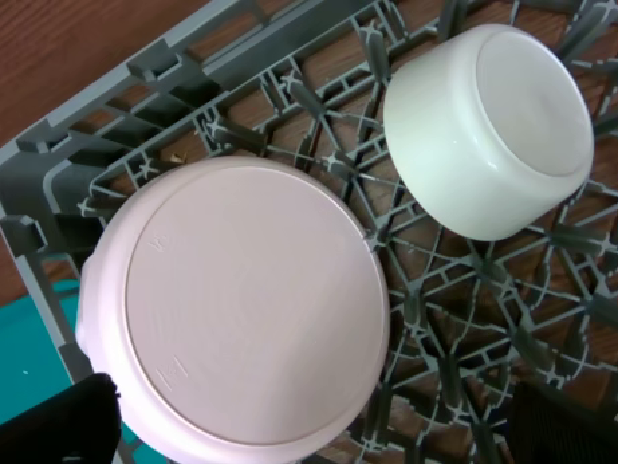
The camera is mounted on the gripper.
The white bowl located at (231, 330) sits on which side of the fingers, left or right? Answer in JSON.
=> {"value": "left"}
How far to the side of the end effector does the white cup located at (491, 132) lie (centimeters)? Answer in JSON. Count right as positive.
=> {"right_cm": 8.1}
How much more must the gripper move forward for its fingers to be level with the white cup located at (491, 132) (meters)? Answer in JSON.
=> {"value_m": 0.129}
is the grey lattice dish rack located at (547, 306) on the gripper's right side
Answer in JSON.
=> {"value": true}
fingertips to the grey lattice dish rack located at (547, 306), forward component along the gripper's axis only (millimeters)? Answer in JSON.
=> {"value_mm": 184}
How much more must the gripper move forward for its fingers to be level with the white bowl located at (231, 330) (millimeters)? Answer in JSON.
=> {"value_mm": 112}
